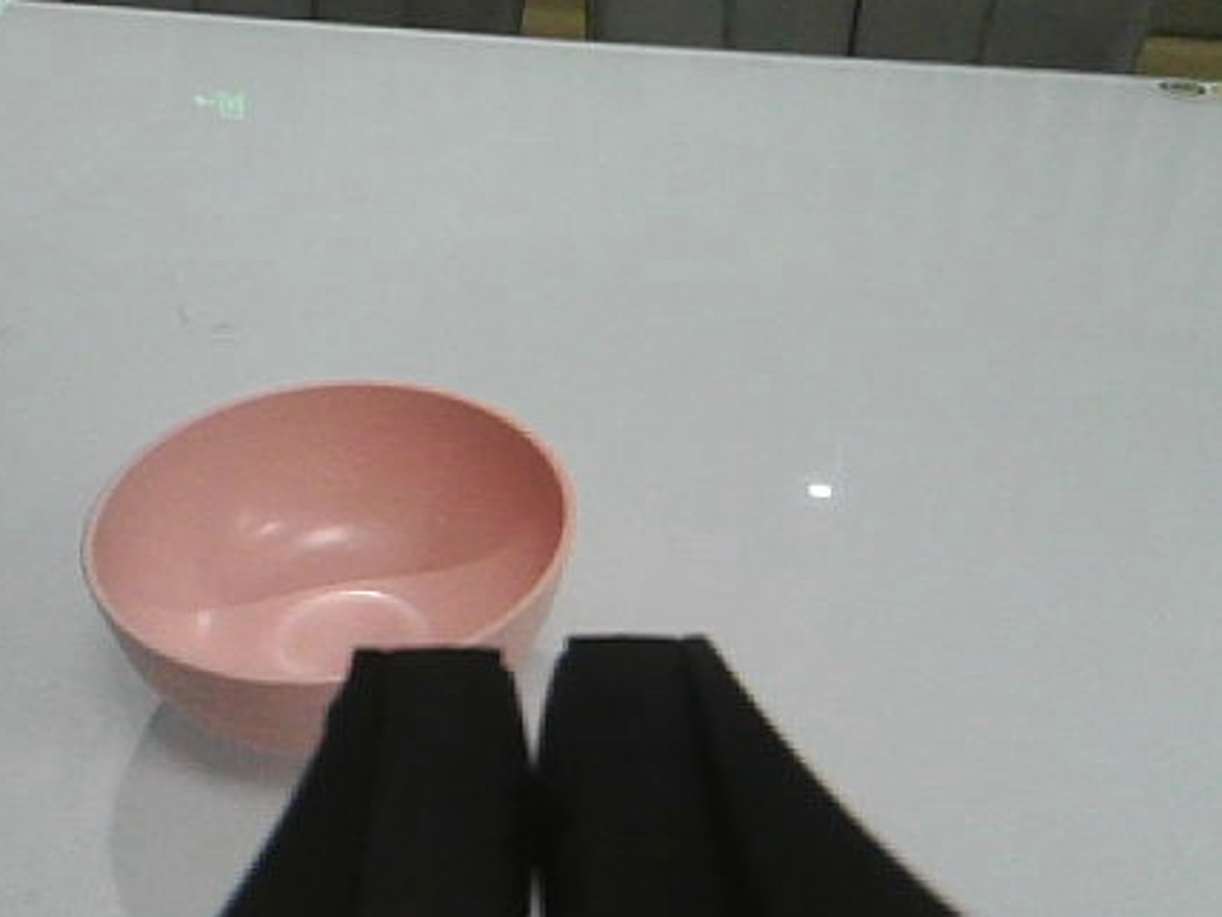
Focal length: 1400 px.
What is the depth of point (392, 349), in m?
0.577
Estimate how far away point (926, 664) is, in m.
0.420
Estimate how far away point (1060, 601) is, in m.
0.443
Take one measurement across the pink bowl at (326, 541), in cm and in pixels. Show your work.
Actual size ≈ 13.2 cm
Edge pixels: (120, 643), (554, 458)
Size in pixels = sqrt((554 - 120)^2 + (643 - 458)^2) = 472 px
